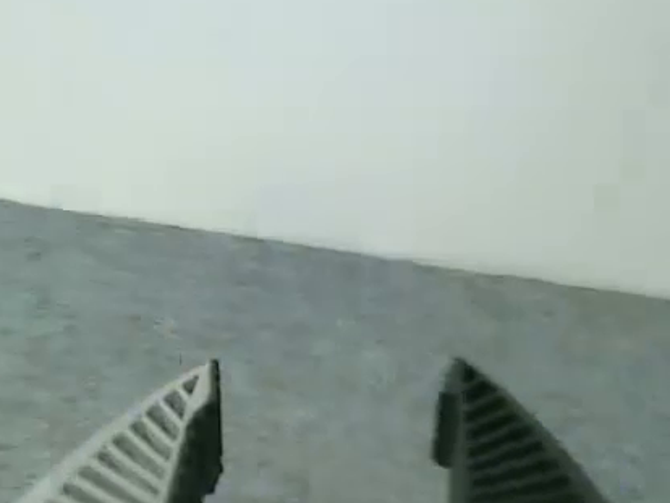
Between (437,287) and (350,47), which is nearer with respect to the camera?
(350,47)

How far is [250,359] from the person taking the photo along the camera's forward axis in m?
0.438

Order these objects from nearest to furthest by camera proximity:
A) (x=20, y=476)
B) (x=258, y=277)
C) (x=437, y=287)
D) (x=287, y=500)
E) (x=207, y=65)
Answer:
1. (x=20, y=476)
2. (x=287, y=500)
3. (x=207, y=65)
4. (x=258, y=277)
5. (x=437, y=287)

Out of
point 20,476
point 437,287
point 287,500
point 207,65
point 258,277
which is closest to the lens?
point 20,476

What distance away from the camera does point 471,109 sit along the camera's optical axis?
19.39 inches

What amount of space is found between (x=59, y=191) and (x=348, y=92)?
202 mm

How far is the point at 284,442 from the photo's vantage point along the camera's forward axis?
39.7 centimetres

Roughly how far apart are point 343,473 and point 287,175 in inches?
8.10

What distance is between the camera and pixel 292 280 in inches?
20.06

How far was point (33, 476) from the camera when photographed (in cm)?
33.5

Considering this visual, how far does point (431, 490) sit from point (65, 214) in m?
0.297

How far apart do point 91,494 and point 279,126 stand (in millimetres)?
400

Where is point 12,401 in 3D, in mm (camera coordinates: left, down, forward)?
(165, 77, 363)

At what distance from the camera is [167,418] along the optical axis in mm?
114

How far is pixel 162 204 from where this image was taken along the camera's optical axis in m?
0.499

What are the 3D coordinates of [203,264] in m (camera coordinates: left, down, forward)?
(0.090, 0.009, 0.494)

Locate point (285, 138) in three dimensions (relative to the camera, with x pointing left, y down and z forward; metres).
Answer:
(0.033, -0.075, 0.483)

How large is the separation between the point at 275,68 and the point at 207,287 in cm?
14.6

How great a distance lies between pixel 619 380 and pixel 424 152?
0.211 metres

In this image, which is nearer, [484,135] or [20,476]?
[20,476]

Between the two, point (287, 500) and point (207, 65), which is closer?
point (287, 500)

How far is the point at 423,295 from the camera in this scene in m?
0.541

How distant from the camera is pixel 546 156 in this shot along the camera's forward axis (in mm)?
525
